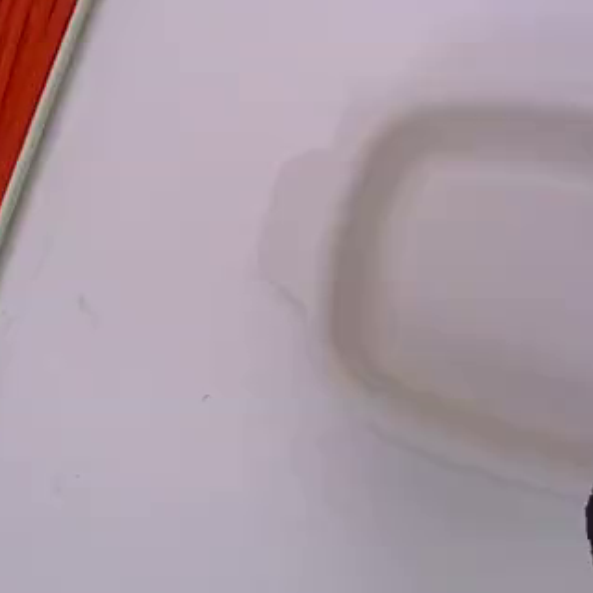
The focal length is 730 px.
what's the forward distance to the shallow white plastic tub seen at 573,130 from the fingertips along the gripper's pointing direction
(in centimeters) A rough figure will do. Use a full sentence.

Along where the gripper points, the separation between its tips and the shallow white plastic tub seen at 573,130 is 21 cm.

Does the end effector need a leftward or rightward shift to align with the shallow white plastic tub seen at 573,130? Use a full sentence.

To grasp the shallow white plastic tub seen at 573,130, the jaws have to slide right.

